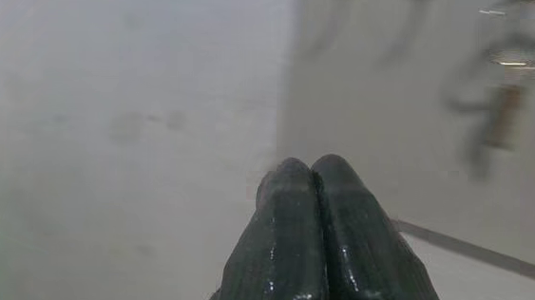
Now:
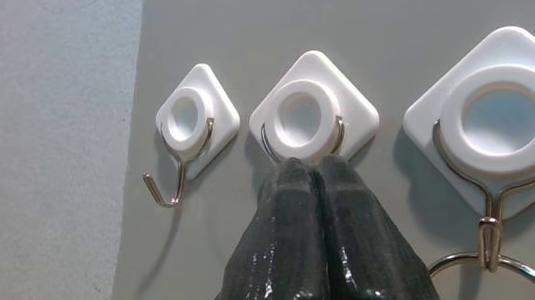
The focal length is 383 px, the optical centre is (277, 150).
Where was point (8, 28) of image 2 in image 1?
out of view
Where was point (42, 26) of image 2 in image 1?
out of view
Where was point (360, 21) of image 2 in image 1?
out of view
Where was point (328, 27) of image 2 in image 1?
out of view
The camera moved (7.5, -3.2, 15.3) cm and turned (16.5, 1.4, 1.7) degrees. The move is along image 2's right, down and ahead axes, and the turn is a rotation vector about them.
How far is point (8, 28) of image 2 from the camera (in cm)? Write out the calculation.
Match in image 1: out of view, so can't triangulate
Depth ≈ 31.3 cm
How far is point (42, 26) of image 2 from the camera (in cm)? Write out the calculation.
Match in image 1: out of view, so can't triangulate
Depth ≈ 27.8 cm
